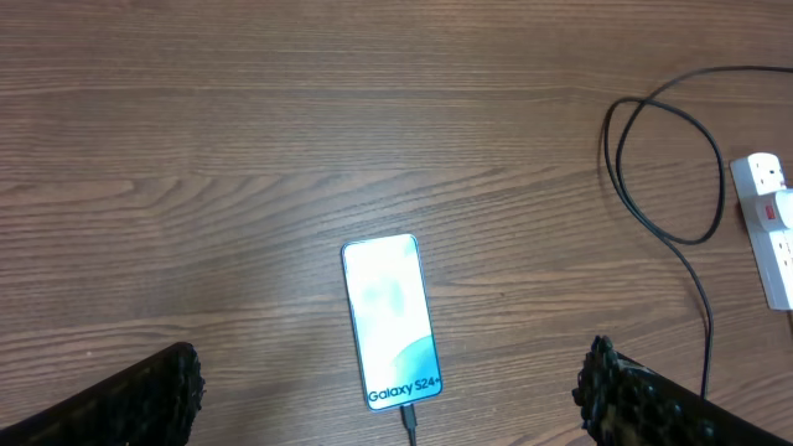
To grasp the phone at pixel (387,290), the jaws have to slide left.
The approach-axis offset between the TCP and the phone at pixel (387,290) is 25.1 cm.
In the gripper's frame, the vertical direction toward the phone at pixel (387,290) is down.
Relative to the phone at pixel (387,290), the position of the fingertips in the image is lower.
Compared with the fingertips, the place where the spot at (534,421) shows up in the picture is lower.
